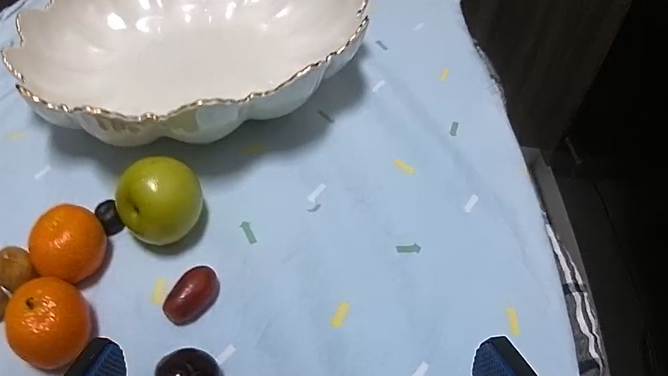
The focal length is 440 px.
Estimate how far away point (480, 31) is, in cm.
64.3
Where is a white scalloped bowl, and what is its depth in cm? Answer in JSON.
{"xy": [123, 124], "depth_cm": 22.4}
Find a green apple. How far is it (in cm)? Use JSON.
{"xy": [160, 200], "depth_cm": 21.4}
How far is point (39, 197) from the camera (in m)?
0.258
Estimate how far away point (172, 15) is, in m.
0.377
